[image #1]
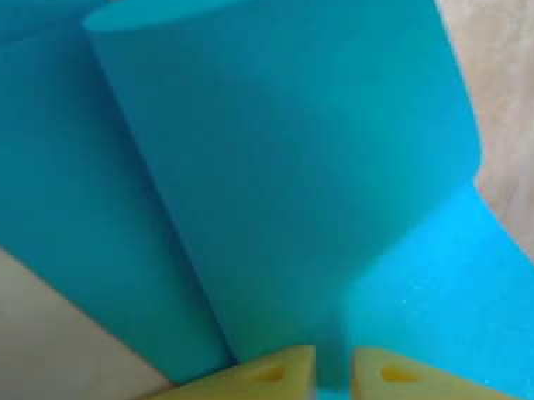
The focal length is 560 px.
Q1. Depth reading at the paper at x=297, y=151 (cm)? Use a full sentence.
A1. The z-distance from the camera to the paper at x=297, y=151 is 7.8 cm.

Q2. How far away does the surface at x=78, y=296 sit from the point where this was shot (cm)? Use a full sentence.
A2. From the viewpoint of this photo, the surface at x=78, y=296 is 6.5 cm away.

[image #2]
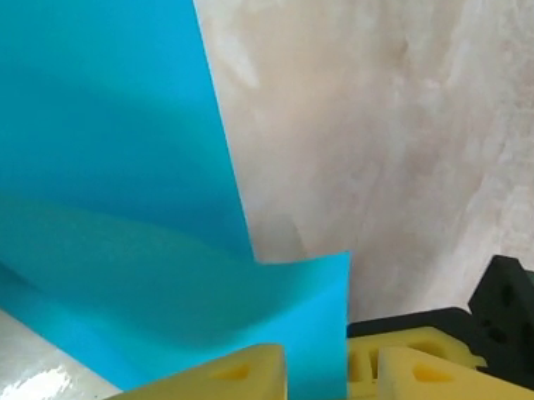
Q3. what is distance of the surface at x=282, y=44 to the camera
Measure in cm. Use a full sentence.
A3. The image puts the surface at x=282, y=44 at a depth of 14.5 cm.

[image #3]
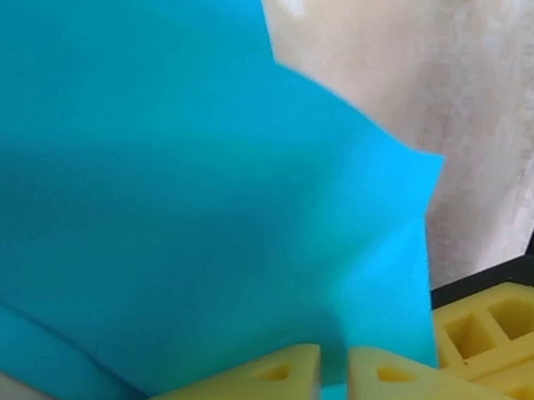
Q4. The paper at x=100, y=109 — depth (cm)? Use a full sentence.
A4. The camera is separated from the paper at x=100, y=109 by 6.5 cm.

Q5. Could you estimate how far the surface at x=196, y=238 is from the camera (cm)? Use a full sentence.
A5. Along the camera's viewing axis, the surface at x=196, y=238 is 7.5 cm out.

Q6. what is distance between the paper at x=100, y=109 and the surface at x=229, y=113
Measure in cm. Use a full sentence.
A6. The 3D distance between the paper at x=100, y=109 and the surface at x=229, y=113 comes to 1.7 cm.

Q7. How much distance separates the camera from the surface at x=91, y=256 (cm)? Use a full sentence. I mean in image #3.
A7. The camera is separated from the surface at x=91, y=256 by 6.9 cm.

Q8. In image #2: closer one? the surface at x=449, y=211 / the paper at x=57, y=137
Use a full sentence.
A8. Between the surface at x=449, y=211 and the paper at x=57, y=137, the one that comes first in depth is the paper at x=57, y=137.

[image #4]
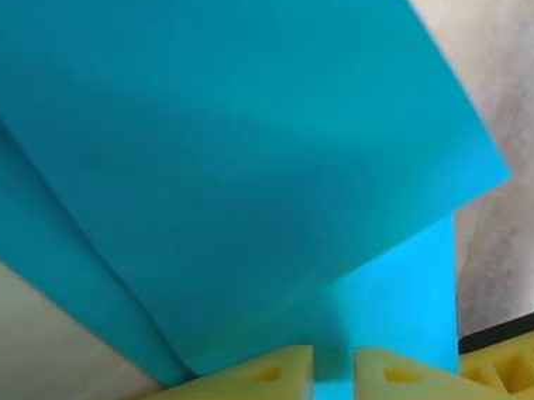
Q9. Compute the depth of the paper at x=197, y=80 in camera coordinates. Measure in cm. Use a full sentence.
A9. The z-distance from the camera to the paper at x=197, y=80 is 6.8 cm.

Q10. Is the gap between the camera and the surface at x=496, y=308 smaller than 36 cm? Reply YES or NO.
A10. YES.

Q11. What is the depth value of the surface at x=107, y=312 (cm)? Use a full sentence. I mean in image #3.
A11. Seen from the camera, the surface at x=107, y=312 lies at a depth of 7.2 cm.

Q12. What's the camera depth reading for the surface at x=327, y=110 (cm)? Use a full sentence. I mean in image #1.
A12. The distance between the lens and the surface at x=327, y=110 is 8.0 cm.

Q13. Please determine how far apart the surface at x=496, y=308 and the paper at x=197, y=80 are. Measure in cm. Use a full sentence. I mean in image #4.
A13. The real-world distance between the surface at x=496, y=308 and the paper at x=197, y=80 is approximately 14.5 cm.

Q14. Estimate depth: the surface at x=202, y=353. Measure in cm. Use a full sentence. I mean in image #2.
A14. The depth of the surface at x=202, y=353 is 11.9 cm.

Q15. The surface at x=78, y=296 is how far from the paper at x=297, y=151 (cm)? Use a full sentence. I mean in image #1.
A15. A straight line from the paper at x=297, y=151 to the surface at x=78, y=296 would be 3.4 cm long.

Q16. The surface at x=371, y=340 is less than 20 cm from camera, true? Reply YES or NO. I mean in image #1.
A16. YES.

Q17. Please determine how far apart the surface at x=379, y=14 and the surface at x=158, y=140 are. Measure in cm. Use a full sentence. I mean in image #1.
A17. The surface at x=379, y=14 and the surface at x=158, y=140 are 4.1 cm apart.

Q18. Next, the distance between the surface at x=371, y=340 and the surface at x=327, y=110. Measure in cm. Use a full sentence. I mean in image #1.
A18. The surface at x=371, y=340 and the surface at x=327, y=110 are 4.5 cm apart.

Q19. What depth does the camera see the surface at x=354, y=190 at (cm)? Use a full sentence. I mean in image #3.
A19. The camera sees the surface at x=354, y=190 at a depth of 8.8 cm.

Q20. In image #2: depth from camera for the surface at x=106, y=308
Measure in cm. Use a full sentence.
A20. By my estimate, the surface at x=106, y=308 is 11.3 cm from the camera.

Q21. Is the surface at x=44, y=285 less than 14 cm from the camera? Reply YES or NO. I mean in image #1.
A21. YES.

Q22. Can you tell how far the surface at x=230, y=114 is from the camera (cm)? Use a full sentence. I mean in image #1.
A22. From where the picture was taken, the surface at x=230, y=114 is about 6.9 cm away.

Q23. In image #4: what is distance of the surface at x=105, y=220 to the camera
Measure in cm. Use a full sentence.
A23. The surface at x=105, y=220 appears at a camera distance of 6.7 cm.

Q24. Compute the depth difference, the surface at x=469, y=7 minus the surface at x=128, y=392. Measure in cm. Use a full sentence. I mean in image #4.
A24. Seen from the camera, the surface at x=469, y=7 lies further off than the surface at x=128, y=392 by about 4.1 cm.

